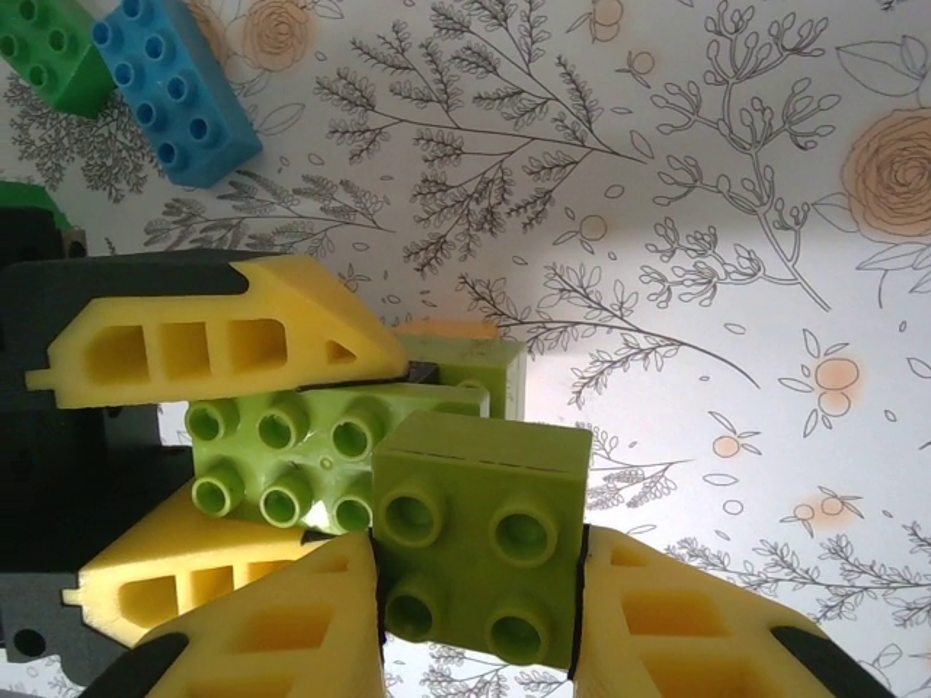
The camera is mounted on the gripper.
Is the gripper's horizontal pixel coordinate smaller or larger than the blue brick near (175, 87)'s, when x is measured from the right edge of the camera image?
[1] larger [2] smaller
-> 2
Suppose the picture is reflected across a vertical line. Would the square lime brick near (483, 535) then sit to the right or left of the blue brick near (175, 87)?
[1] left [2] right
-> 1
